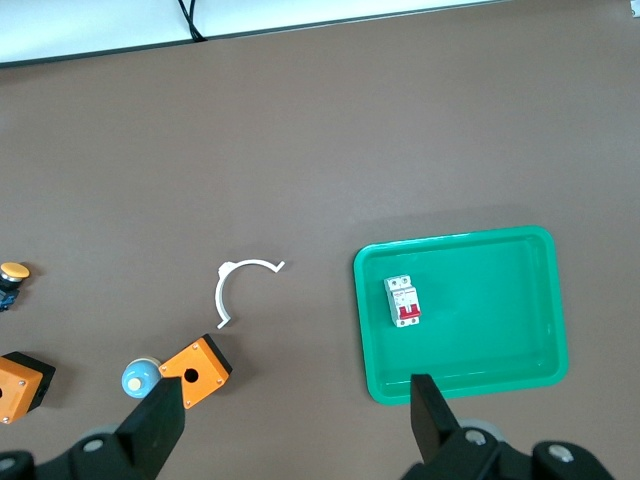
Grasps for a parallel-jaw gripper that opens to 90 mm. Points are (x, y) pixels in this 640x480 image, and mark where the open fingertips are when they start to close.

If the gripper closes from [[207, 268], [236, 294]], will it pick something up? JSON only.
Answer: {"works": true}

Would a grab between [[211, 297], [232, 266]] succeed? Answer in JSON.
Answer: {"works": false, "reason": "finger_hits_object"}

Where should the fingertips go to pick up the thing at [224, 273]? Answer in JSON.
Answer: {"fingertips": [[218, 261], [235, 278]]}

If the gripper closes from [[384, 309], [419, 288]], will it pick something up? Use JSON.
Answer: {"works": true}

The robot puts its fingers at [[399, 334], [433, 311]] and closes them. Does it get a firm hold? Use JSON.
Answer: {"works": false, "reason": "slips"}

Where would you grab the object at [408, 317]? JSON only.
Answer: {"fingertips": [[385, 304], [420, 297]]}

